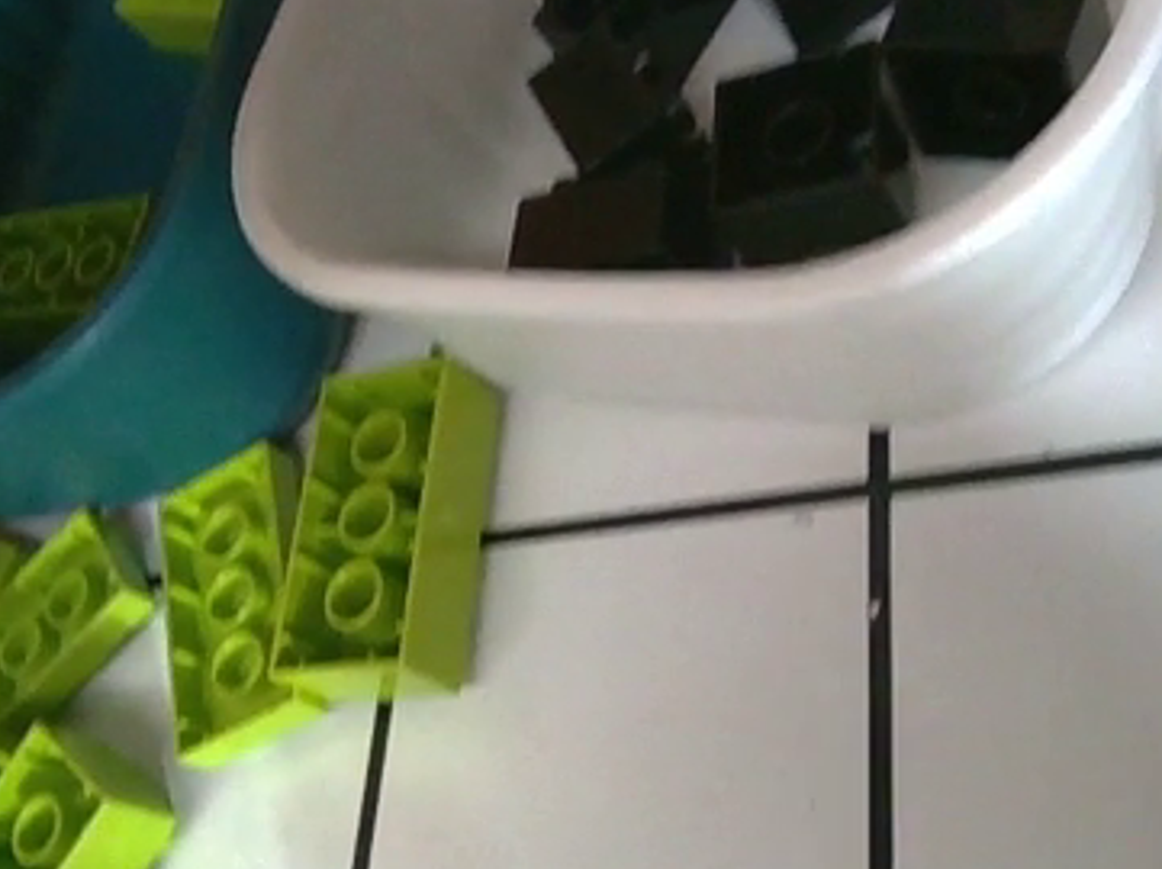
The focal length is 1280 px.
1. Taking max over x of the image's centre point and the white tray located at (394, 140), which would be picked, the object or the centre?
the centre
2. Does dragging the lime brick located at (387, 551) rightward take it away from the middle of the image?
no
